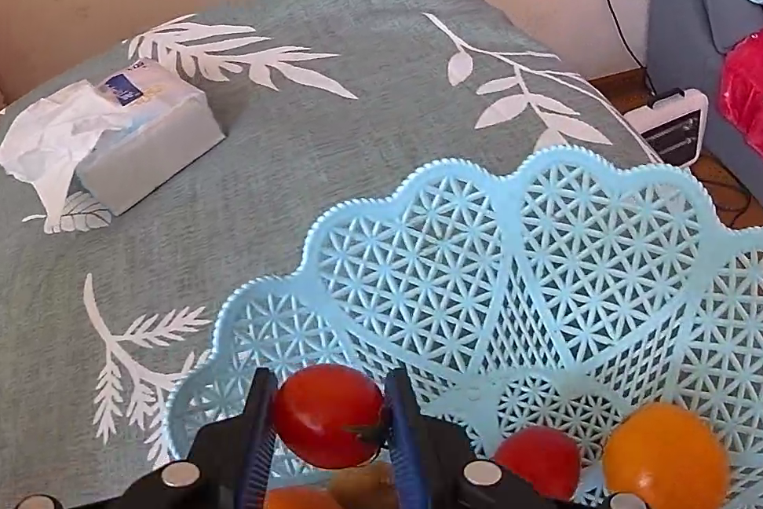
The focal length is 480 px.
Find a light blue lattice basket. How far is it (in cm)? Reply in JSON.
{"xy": [569, 292], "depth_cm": 15.8}
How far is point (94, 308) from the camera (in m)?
0.255
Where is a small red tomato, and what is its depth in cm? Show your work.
Pixel: (321, 406)
Endpoints: (320, 467), (333, 364)
Span in pixels = sqrt((333 - 320)^2 + (467 - 364)^2) = 104 px
Physical span: about 2.4 cm
Distance from the camera = focal length * physical span / span in pixels = 480 * 2.4 / 104 = 11.1 cm
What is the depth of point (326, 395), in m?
0.105
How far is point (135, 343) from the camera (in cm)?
23.1
